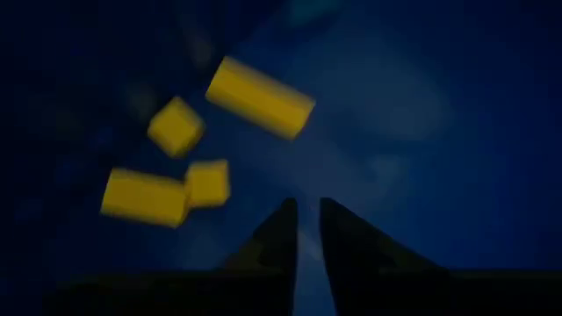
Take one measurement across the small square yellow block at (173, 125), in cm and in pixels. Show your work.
Physical size ~ 3.7 cm
Endpoints: (159, 111), (192, 145)
Size in the image = sqrt((192 - 159)**2 + (145 - 111)**2) = 47 px
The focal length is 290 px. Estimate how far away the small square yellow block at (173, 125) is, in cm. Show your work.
Distance = focal length * physical size / size in the image = 290 * 3.7 / 47 = 22.8 cm
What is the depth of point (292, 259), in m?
0.076
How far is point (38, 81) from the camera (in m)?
0.125
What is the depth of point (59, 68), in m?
0.129
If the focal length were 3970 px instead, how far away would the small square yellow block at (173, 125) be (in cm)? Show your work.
Distance = focal length * physical size / size in the image = 3970 * 3.7 / 47 = 312.5 cm
